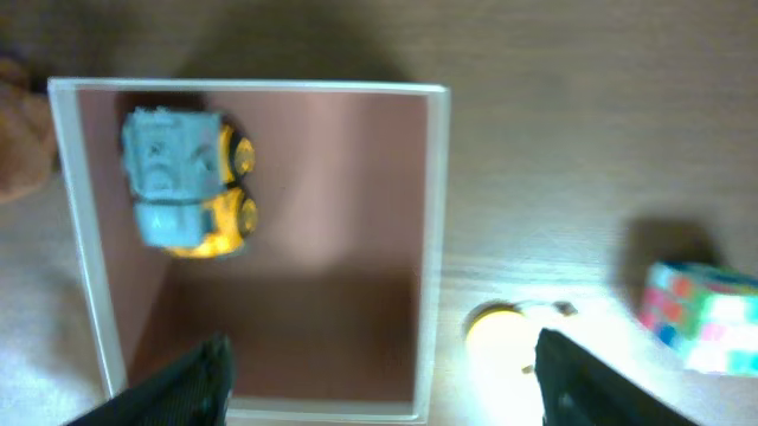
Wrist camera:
Measured only along the gripper's pointing direction, how far away from the fingertips is the box near (699, 312)?
a. 13.2 cm b. 21.2 cm
a
Does the box near (699, 312) sit on the left-hand side of the gripper in this picture?
a. Yes b. No
b
